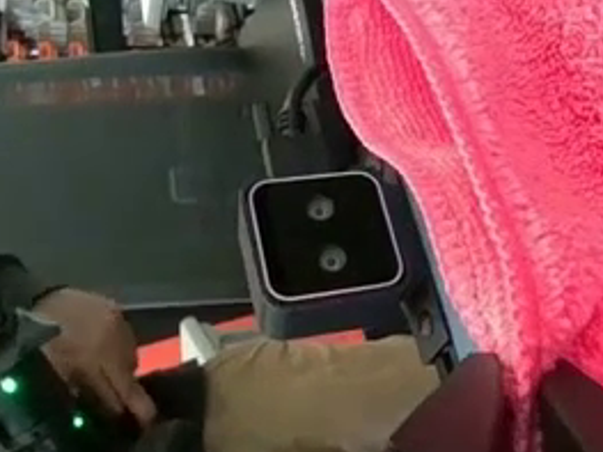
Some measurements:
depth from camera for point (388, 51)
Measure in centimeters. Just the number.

15.2

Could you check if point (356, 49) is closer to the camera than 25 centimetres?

yes

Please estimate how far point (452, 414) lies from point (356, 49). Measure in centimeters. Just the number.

9.5

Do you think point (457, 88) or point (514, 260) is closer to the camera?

point (514, 260)

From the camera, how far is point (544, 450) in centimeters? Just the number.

8.8

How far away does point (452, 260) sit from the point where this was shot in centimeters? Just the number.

12.8

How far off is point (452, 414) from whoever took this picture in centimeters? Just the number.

8.1

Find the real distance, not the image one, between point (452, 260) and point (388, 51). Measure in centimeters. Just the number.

4.9

